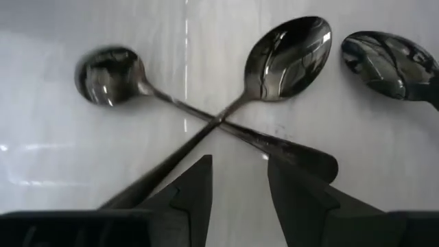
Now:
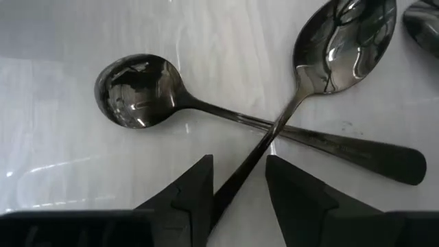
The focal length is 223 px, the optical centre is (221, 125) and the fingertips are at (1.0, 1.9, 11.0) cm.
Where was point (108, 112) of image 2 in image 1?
[83, 90]
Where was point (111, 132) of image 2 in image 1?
[84, 114]
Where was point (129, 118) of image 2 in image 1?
[101, 98]
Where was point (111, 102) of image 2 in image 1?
[88, 82]
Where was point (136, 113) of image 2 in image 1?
[107, 94]
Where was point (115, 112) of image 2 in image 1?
[90, 92]
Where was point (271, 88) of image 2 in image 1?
[222, 89]
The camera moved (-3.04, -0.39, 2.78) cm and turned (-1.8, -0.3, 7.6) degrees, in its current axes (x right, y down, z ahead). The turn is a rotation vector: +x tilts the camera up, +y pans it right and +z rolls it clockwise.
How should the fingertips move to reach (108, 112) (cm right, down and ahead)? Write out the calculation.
Match in image 1: (83, 90)
Lens distortion: small
Without the rotation = (83, 90) rotated by (1.8, 0.3, -7.6) degrees = (80, 101)
Parallax in x = 80 − 108 = -28 px
Pixels from centre = 80 − 221 = -141 px
Depth = (focal length × move right − pixels from centre × move ahead) / parallax = (223 × (-3.04) − (-141) × 2.78) / (-28) = (-677.92 − (-391.98)) / (-28) = -285.94 / (-28) = 10.2 cm
Right of the camera = (x − centre x) × depth / focal length = (108 − 221) × 10.2 / 223 = -5.2 cm
Down from the camera = (y − centre y) × depth / focal length = (112 − 125) × 10.2 / 223 = -0.6 cm
Offset = (right, down, depth) − fingertips = (-5.2, -0.6, 10.2) − (1.0, 1.9, 11.0) = (-6.2, -2.5, -0.8) cm
Would the fingertips close on that exact spot? no
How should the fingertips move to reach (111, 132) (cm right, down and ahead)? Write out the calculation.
Match in image 1: (84, 114)
Lens distortion: small
Without the rotation = (84, 114) rotated by (1.8, 0.3, -7.6) degrees = (85, 125)
Parallax in x = 85 − 111 = -26 px
Pixels from centre = 85 − 221 = -136 px
Depth = (focal length × move right − pixels from centre × move ahead) / parallax = (223 × (-3.04) − (-136) × 2.78) / (-26) = (-677.92 − (-378.08)) / (-26) = -299.84 / (-26) = 11.5 cm
Right of the camera = (x − centre x) × depth / focal length = (111 − 221) × 11.5 / 223 = -5.7 cm
Down from the camera = (y − centre y) × depth / focal length = (132 − 125) × 11.5 / 223 = 0.4 cm
Offset = (right, down, depth) − fingertips = (-5.7, 0.4, 11.5) − (1.0, 1.9, 11.0) = (-6.7, -1.5, 0.5) cm
Would the fingertips close on that exact spot? no
